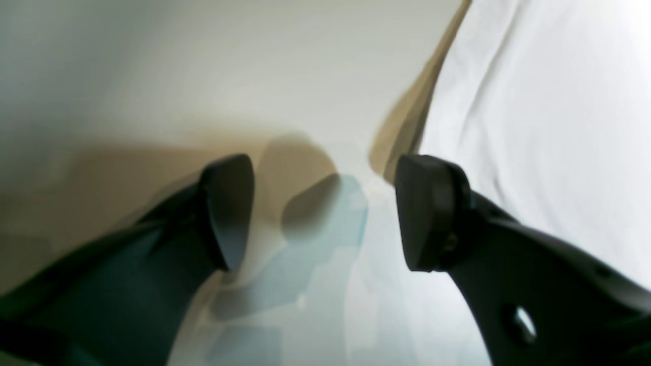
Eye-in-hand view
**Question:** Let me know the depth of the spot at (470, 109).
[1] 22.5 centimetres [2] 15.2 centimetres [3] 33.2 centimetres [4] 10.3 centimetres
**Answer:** 2

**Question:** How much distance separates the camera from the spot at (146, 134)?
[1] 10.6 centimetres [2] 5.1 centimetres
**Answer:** 1

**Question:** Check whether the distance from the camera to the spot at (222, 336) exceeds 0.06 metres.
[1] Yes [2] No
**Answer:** 1

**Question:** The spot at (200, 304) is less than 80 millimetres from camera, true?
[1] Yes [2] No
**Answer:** 2

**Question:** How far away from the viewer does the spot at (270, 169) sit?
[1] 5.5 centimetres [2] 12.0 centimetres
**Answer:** 2

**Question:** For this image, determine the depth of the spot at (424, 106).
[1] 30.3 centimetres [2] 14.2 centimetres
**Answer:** 2

